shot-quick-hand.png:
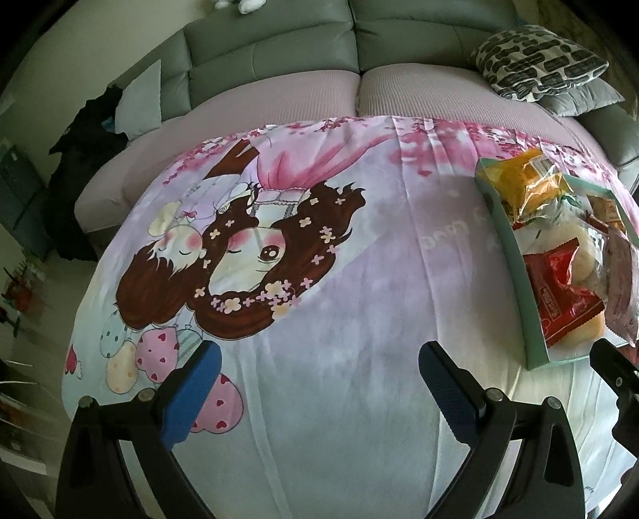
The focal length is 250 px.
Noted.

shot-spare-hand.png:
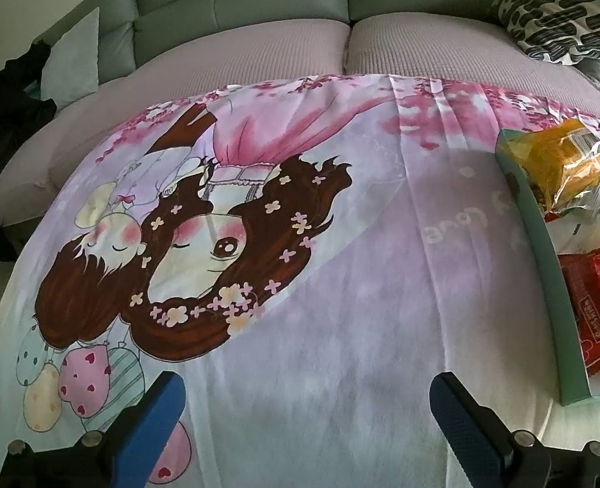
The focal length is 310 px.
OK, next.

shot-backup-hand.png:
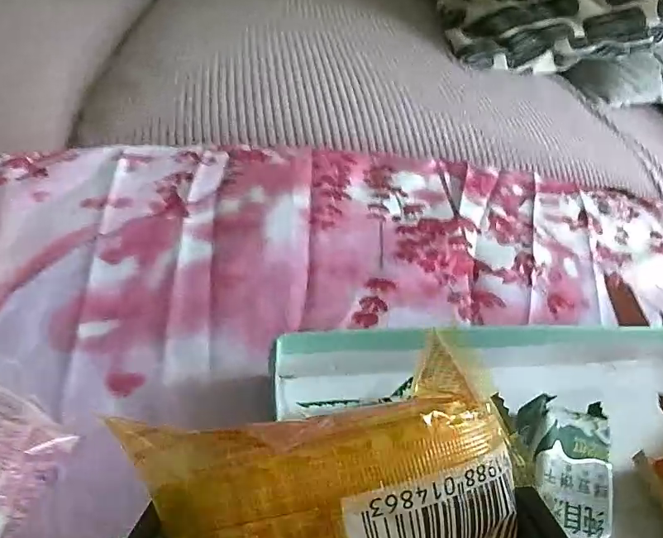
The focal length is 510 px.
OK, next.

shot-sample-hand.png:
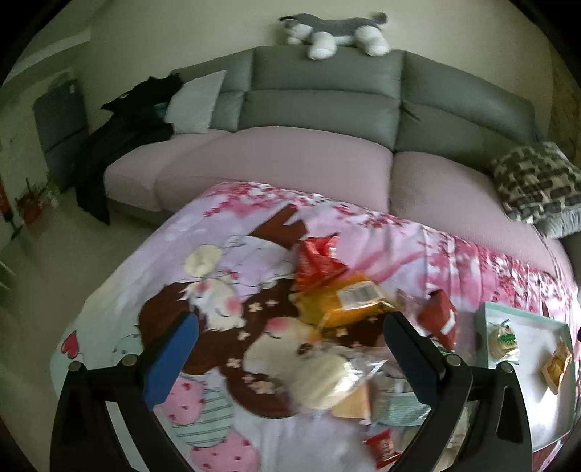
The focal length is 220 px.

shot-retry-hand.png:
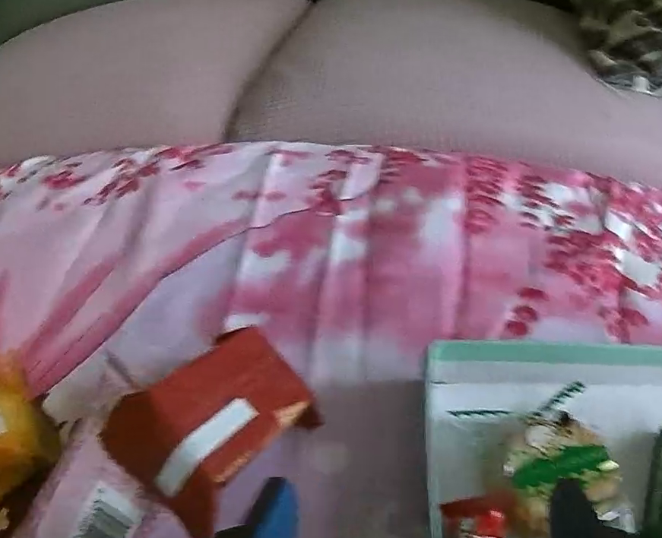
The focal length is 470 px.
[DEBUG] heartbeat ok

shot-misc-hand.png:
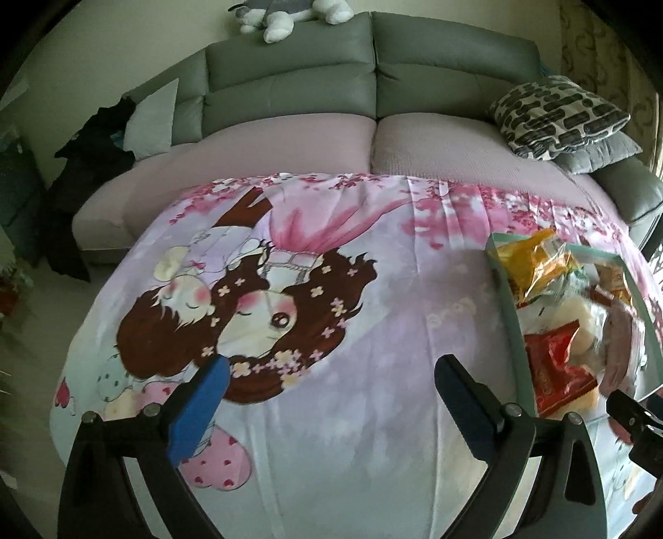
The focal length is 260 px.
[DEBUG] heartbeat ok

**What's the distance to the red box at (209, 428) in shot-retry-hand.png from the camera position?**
0.141 meters.

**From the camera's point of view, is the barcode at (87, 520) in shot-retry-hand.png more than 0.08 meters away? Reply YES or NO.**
YES.

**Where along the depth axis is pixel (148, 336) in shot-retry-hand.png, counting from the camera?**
0.213 meters.

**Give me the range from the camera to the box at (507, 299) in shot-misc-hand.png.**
0.203 meters.

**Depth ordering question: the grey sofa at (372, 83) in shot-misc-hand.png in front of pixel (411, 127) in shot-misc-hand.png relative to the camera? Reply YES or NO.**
NO.

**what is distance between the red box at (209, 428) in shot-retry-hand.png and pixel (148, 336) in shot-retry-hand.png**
0.089 meters.

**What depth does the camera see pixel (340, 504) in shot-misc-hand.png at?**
0.133 meters.

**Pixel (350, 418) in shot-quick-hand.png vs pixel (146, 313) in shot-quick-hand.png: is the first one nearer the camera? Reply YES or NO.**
YES.

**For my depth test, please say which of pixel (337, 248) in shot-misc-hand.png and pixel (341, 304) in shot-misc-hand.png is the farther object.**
Pixel (337, 248) in shot-misc-hand.png.

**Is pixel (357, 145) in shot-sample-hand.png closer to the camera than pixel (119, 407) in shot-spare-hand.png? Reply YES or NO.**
NO.

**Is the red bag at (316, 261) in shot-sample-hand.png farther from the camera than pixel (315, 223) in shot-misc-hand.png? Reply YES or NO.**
NO.

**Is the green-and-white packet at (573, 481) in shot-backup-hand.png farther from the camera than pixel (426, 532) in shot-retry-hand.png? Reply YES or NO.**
YES.

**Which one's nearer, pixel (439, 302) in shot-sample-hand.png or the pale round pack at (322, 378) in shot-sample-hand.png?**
The pale round pack at (322, 378) in shot-sample-hand.png.

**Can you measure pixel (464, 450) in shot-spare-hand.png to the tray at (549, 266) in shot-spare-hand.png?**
0.140 meters.

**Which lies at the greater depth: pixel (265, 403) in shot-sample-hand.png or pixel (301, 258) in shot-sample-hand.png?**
Pixel (301, 258) in shot-sample-hand.png.

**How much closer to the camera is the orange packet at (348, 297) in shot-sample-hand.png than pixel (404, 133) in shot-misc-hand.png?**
0.335 meters.

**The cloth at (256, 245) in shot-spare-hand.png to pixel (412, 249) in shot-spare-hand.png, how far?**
0.106 meters.

